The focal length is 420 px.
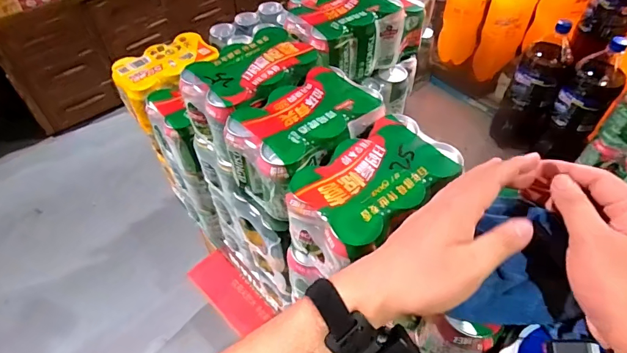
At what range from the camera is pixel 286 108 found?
0.550 m

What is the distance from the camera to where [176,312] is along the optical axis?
1.750m

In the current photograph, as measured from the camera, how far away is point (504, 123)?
110.3cm

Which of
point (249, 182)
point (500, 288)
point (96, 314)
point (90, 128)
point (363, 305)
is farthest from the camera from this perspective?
point (90, 128)

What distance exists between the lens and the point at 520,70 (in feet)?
3.278

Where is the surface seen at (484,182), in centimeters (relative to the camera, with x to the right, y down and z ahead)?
(14.1, 0.5, 34.6)

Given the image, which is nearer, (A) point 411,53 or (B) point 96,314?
(A) point 411,53

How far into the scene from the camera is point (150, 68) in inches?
32.34

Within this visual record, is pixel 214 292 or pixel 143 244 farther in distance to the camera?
pixel 143 244

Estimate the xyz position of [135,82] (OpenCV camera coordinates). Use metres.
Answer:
(-0.335, -0.177, 0.788)

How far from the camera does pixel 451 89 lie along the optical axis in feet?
4.337

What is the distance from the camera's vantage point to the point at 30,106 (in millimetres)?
2292

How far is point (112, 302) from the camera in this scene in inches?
69.18

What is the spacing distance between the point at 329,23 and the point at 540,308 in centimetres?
53.3

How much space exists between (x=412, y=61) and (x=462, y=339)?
0.788 metres

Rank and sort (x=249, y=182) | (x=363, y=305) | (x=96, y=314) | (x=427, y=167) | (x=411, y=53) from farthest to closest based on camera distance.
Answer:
(x=96, y=314)
(x=411, y=53)
(x=249, y=182)
(x=427, y=167)
(x=363, y=305)

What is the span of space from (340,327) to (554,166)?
0.243 meters

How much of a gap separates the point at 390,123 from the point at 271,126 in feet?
0.493

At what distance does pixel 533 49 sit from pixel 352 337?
903 millimetres

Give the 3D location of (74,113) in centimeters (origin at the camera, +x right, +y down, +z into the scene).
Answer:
(-143.8, -37.8, 252.3)

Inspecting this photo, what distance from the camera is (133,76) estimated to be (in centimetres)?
80.2

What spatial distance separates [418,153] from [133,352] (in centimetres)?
165.5

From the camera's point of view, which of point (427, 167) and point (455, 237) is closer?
point (455, 237)
